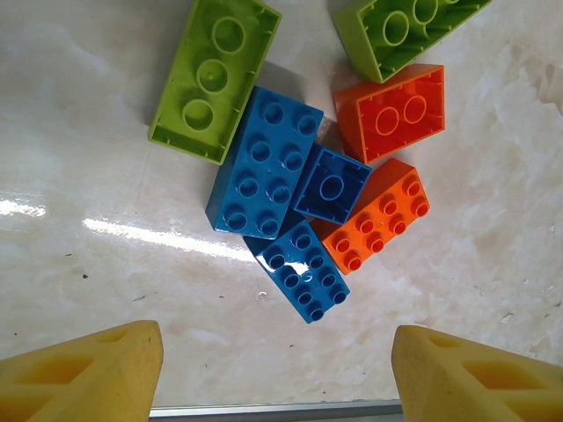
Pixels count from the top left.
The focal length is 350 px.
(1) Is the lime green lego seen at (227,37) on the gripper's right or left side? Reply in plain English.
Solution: The side of the gripper that the lime green lego seen at (227,37) is on is the left.
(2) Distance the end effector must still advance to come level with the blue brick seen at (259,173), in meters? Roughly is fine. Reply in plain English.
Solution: Moving straight along its axis, the tool tip reaches the level of the blue brick seen at (259,173) after 0.07 meters.
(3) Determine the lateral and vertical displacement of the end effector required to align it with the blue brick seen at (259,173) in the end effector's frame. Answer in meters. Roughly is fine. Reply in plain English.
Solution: The alignment correction needed for the blue brick seen at (259,173) in the gripper's own frame is 0.01 meters to the left and 0.02 meters up.
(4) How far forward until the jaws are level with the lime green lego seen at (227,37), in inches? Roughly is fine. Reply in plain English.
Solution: Ignoring sideways offset, the lime green lego seen at (227,37) is ahead of the fingertips along the approach axis by 3 inches.
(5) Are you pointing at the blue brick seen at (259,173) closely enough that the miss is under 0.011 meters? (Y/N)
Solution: N.
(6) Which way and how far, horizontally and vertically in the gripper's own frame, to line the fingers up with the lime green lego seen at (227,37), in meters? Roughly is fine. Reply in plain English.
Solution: The in-plane displacement from the gripper axis to the lime green lego seen at (227,37) amounts to 0.02 meters to the left and 0.07 meters up.
